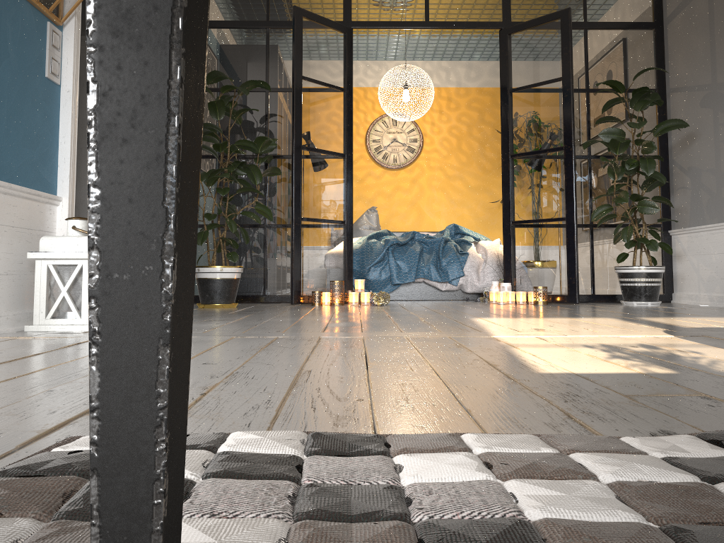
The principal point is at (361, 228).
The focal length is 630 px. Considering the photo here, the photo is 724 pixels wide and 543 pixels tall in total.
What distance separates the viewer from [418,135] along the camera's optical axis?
26.0ft

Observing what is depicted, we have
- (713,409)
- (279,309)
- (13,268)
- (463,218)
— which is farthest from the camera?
(463,218)

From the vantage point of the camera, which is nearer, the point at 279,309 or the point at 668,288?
the point at 279,309

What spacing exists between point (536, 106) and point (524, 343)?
3.39 m

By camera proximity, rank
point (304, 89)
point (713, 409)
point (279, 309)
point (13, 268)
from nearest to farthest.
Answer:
point (713, 409) → point (13, 268) → point (279, 309) → point (304, 89)

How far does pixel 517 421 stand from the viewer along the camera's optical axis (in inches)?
38.4

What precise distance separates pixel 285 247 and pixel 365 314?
5.68ft

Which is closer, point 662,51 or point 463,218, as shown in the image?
point 662,51

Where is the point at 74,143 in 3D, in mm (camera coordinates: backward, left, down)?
(-3068, 1409, -420)

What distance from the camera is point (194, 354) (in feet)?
5.82

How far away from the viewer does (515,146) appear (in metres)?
5.18

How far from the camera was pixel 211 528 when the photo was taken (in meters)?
0.49

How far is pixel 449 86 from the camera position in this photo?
800 cm

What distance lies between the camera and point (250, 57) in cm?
529

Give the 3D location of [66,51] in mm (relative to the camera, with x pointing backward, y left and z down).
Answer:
(-3000, 1416, -848)

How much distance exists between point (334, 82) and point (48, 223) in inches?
111

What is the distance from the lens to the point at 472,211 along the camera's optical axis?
25.9 feet

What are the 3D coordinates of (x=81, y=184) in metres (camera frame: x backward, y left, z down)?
(-5.41, 2.42, -0.38)

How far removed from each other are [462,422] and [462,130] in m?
7.25

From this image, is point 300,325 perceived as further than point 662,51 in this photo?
No

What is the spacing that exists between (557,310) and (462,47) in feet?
14.4

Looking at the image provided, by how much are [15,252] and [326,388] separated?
192 centimetres

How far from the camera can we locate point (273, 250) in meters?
5.17
